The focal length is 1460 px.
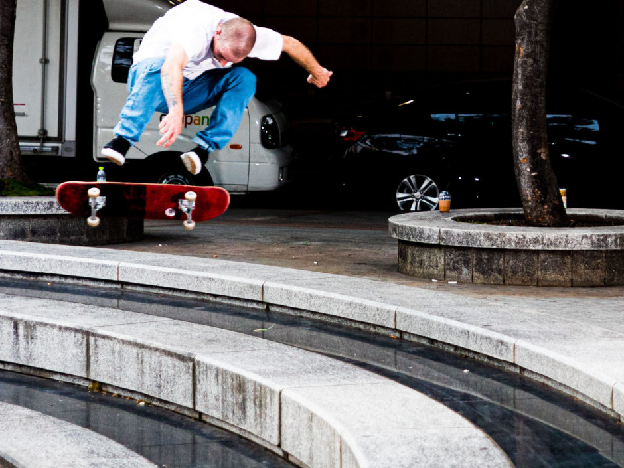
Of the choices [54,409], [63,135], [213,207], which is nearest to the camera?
[54,409]

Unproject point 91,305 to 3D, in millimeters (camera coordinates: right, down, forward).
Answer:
(-1255, 406, 8476)

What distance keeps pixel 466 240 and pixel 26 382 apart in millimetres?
3016

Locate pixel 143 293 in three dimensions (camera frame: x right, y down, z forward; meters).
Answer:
(-1.04, 0.37, 9.13)

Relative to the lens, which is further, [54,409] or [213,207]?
[213,207]

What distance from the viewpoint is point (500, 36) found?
29120 millimetres

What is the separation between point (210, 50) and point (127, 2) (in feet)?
25.7

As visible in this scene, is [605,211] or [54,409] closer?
[54,409]

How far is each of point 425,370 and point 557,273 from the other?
8.91ft

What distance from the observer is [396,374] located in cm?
671

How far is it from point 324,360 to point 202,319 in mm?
1610

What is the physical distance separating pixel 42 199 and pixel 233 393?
5.26 metres

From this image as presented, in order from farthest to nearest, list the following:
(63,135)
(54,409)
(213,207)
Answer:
1. (63,135)
2. (213,207)
3. (54,409)

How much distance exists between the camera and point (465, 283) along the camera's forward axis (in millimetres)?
9405

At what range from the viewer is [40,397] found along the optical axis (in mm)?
7355

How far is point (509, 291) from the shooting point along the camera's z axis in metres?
9.05

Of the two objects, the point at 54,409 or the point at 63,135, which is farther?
the point at 63,135

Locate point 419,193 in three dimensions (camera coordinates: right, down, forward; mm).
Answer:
(1124, -422, 15192)

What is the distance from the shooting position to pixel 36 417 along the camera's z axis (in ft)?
21.9

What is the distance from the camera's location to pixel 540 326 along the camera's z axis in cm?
728

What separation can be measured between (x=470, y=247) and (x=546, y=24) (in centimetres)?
167

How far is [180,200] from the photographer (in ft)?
33.5

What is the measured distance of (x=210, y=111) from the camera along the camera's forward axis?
1284 cm
